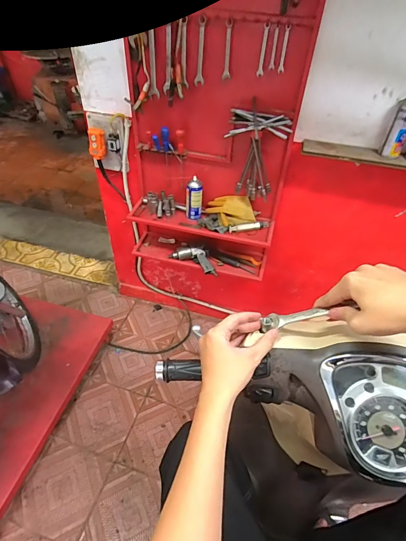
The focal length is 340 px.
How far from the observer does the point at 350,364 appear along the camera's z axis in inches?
17.65

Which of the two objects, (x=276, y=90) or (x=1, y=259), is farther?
(x=1, y=259)

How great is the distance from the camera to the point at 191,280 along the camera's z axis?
178.6cm

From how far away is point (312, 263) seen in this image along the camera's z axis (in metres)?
1.55

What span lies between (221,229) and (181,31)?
656 mm

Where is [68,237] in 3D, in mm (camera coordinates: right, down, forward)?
(-900, -218, 2250)

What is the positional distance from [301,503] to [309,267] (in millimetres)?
991

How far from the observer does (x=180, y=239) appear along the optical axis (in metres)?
1.52

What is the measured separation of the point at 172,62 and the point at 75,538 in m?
1.67

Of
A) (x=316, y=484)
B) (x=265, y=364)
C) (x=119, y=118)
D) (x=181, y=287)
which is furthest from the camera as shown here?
(x=181, y=287)

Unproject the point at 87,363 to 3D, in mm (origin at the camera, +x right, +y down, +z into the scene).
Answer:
(-517, 415, 1504)

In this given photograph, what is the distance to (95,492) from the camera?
4.286 ft

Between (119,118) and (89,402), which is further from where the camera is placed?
(89,402)

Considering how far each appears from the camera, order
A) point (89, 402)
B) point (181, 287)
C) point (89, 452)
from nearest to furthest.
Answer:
point (89, 452)
point (89, 402)
point (181, 287)

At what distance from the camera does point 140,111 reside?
1.19 meters

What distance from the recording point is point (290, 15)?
0.90 metres

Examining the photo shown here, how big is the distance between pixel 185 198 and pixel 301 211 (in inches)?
19.40

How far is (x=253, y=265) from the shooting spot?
4.855 feet

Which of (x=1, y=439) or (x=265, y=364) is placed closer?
(x=265, y=364)

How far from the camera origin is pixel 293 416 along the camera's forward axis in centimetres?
67.5

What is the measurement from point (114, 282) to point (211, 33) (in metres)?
1.42

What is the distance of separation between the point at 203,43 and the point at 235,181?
462 mm

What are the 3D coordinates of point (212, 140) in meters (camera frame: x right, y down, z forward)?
(0.033, -0.465, 1.202)
